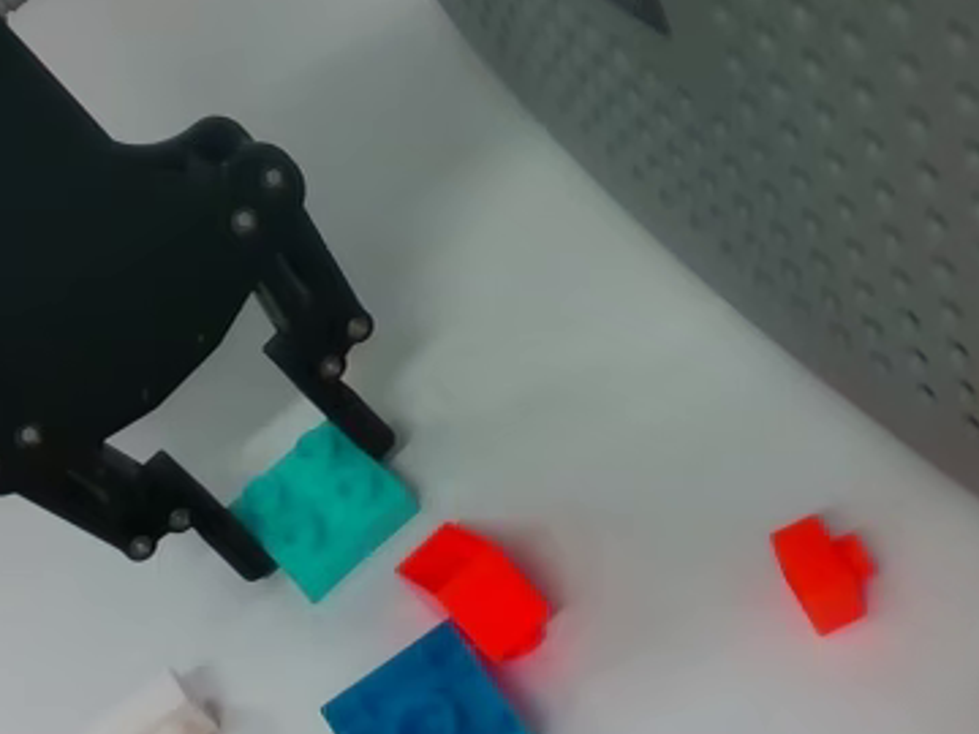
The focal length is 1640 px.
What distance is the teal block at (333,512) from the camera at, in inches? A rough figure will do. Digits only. 14
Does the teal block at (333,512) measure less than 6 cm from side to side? yes
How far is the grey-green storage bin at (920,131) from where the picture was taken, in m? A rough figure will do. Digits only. 0.23
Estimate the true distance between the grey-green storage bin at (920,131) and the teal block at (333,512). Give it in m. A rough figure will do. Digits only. 0.17
